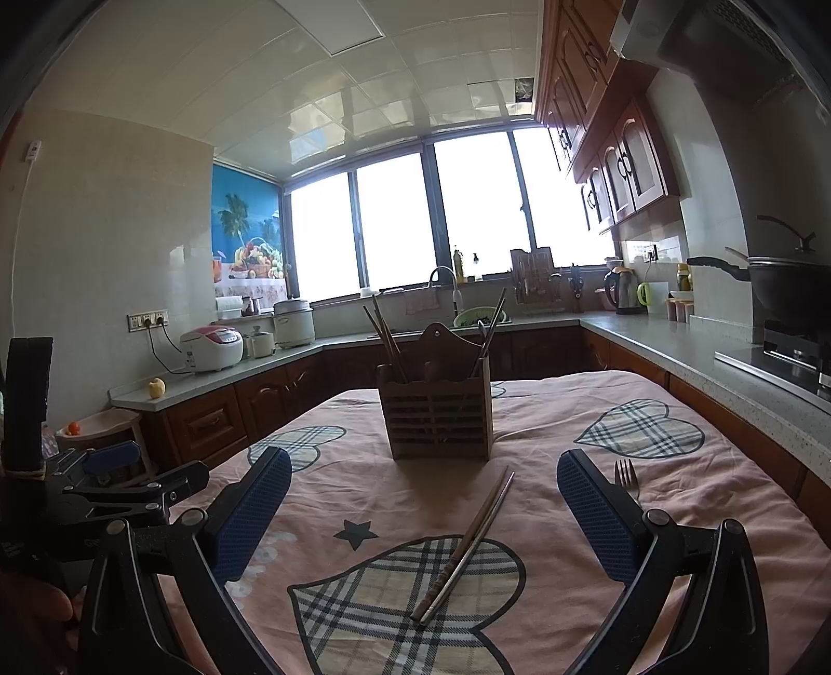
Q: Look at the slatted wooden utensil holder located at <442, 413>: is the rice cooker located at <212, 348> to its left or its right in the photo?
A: left
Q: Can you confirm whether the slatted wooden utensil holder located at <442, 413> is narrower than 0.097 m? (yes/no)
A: no
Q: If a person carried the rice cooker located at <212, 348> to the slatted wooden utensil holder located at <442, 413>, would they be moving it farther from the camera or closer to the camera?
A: closer
